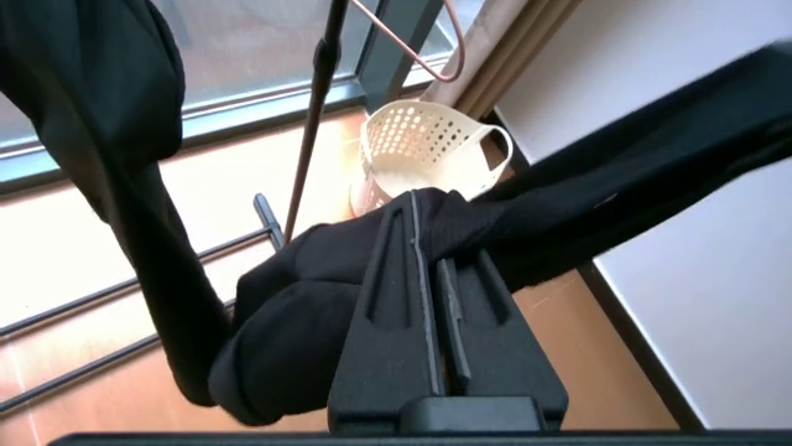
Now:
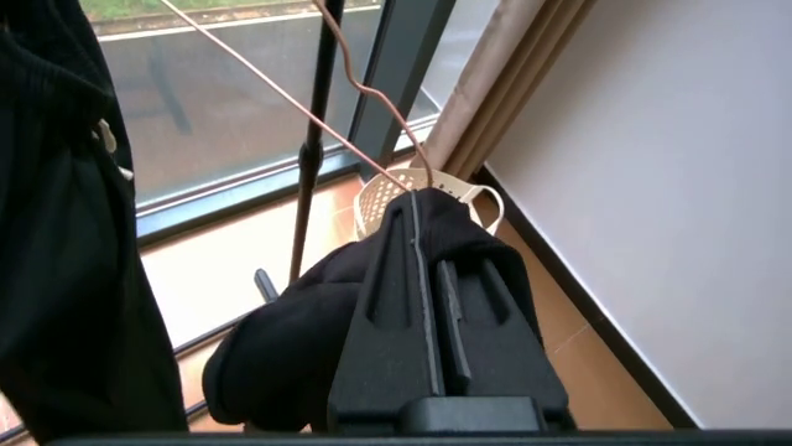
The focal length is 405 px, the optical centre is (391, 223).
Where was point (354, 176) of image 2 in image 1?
[360, 109]
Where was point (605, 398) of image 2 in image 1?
[588, 346]
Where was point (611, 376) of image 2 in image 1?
[596, 326]
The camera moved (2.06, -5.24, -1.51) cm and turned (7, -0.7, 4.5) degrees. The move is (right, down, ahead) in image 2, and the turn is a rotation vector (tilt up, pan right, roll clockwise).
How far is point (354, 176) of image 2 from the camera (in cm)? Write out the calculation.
Same point in image 1: (360, 109)
Lens distortion: small
Without the rotation = (360, 109) rotated by (-7, 0.7, -4.5) degrees = (359, 163)
Disparity in y = 163 - 176 = -13 px
Pixels from centre = 163 - 223 = -60 px
Depth = (focal length * move down - pixels from centre * move ahead) / disparity = (405 * (-5.24) - (-60) * (-1.51)) / (-13) = (-2122.2 - 90.6) / (-13) = -2212.8 / (-13) = 170.2 cm
